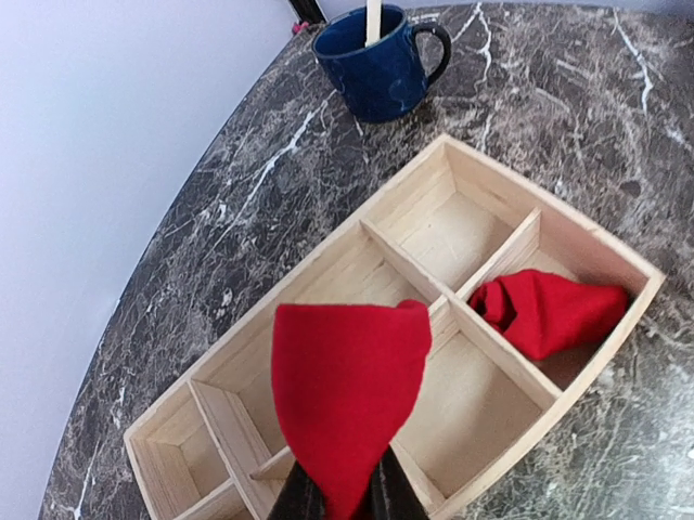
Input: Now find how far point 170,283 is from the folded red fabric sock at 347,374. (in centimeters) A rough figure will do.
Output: 33cm
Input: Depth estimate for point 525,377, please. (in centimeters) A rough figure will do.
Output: 16cm
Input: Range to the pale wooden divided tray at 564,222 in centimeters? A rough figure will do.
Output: 17cm
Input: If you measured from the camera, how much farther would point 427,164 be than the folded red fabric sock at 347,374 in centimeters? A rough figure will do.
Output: 15cm
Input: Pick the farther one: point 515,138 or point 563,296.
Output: point 515,138
